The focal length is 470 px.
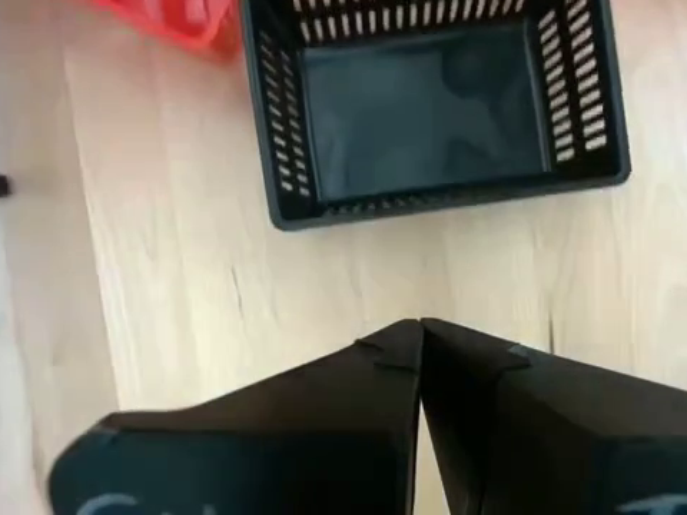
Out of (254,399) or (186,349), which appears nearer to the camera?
(254,399)

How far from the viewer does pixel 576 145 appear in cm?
21.6

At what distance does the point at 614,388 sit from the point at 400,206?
14.8 centimetres

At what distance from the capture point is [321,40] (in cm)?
24.2

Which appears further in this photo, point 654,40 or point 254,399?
point 654,40

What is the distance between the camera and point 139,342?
0.852ft

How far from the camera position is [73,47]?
263mm

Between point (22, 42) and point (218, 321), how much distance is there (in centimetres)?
18.6

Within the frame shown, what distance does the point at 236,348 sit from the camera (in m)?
0.255

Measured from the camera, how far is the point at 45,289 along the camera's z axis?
26.4 cm

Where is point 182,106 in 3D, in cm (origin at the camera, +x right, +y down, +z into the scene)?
(-8.7, -8.2, 25.9)

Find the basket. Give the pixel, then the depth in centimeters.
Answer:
(434, 106), 24.3 centimeters

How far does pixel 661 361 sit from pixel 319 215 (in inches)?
7.79

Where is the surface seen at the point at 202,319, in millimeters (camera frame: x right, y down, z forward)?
(-76, 34, 257)

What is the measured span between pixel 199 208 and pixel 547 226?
189mm

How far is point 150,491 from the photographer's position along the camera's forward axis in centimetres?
3.6

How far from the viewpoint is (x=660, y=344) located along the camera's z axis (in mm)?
235
